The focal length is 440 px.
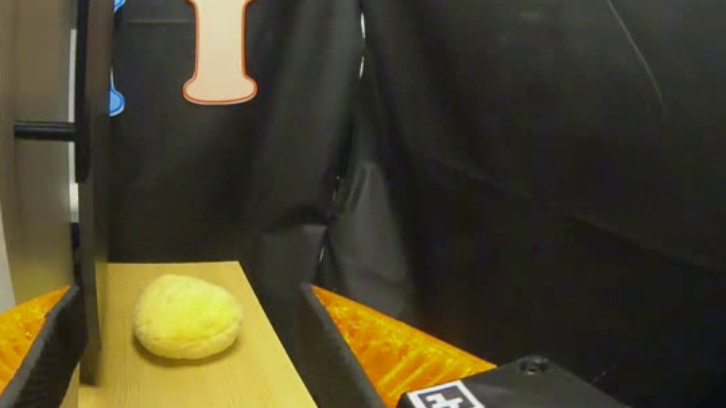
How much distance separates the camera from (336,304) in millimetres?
142

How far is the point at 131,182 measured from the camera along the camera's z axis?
865mm

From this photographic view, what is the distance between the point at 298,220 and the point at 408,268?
323 millimetres

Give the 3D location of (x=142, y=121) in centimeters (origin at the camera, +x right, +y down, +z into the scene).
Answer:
(-46.9, -19.4, 82.8)

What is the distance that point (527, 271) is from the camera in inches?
25.29

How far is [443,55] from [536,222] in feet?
1.17

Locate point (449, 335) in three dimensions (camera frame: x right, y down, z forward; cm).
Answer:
(18.9, 29.2, 81.8)

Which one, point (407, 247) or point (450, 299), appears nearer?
point (450, 299)

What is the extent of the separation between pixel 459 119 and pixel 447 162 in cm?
9.3

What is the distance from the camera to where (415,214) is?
90.0 cm

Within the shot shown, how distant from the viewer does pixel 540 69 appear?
1.830ft

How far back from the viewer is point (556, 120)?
21.82 inches

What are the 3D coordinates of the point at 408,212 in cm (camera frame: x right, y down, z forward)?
(9.8, 2.2, 92.0)

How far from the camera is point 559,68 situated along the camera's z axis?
1.738 feet

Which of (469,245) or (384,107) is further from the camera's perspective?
(384,107)

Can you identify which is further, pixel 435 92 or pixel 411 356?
pixel 435 92

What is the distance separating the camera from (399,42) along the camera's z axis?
0.84m

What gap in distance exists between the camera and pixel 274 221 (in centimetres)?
107.7

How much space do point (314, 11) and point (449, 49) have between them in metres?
0.41

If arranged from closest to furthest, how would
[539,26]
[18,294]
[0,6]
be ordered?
[0,6] → [18,294] → [539,26]

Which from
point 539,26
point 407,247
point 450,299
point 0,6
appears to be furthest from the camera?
point 407,247

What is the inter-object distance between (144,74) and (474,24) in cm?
67.2

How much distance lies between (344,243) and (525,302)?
20.54 inches
